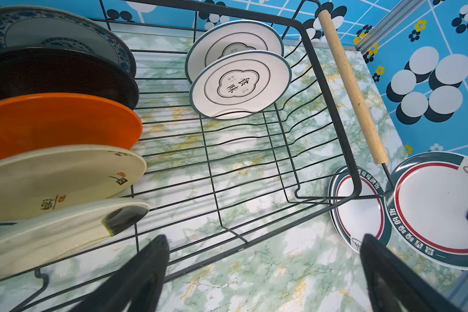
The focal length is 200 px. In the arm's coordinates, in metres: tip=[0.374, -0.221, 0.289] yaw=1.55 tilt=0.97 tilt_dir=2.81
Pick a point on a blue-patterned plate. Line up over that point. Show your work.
Blue-patterned plate: at (47, 20)
Spot straight below the gripper: (193, 235)
Offset right in the image ≈ -0.202 m
Offset up in the image ≈ 0.209 m
Image right, in the arm's axes = (cos(yaw), sin(yaw)) = (cos(1.55), sin(1.55)) = (0.021, 1.000)
Image up, in the arm's axes = (-sin(yaw), cos(yaw)) = (-1.000, 0.021)
Move = offset right × image right + offset up × image up = -0.202 × (0.021, 1.000) + 0.209 × (-1.000, 0.021) = (-0.213, -0.198) m
Target = tip + move = (0.374, -0.221) + (-0.213, -0.198) = (0.161, -0.419) m
Length of the move = √((-0.213)² + (-0.198)²) = 0.291 m
Lined up already (within 0.02 m)? 0.291 ≥ 0.02, so no
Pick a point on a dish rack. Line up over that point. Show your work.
Dish rack: at (285, 134)
Spot straight below the gripper: (193, 235)
Offset right in the image ≈ 0.179 m
Offset up in the image ≈ 0.198 m
Image right, in the arm's axes = (cos(yaw), sin(yaw)) = (cos(1.55), sin(1.55)) = (0.021, 1.000)
Image up, in the arm's axes = (-sin(yaw), cos(yaw)) = (-1.000, 0.021)
Move = offset right × image right + offset up × image up = 0.179 × (0.021, 1.000) + 0.198 × (-1.000, 0.021) = (-0.194, 0.183) m
Target = tip + move = (0.374, -0.221) + (-0.194, 0.183) = (0.180, -0.038) m
Length of the move = √((-0.194)² + 0.183²) = 0.267 m
Lined up already (within 0.02 m)? 0.267 ≥ 0.02, so no
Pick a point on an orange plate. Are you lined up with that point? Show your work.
Orange plate: at (43, 110)
Spot straight below the gripper: (193, 235)
Offset right in the image ≈ -0.176 m
Offset up in the image ≈ 0.112 m
Image right, in the arm's axes = (cos(yaw), sin(yaw)) = (cos(1.55), sin(1.55)) = (0.021, 1.000)
Image up, in the arm's axes = (-sin(yaw), cos(yaw)) = (-1.000, 0.021)
Move = offset right × image right + offset up × image up = -0.176 × (0.021, 1.000) + 0.112 × (-1.000, 0.021) = (-0.116, -0.174) m
Target = tip + move = (0.374, -0.221) + (-0.116, -0.174) = (0.258, -0.395) m
Length of the move = √((-0.116)² + (-0.174)²) = 0.209 m
Lined up (within 0.02 m)? 0.209 ≥ 0.02, so no
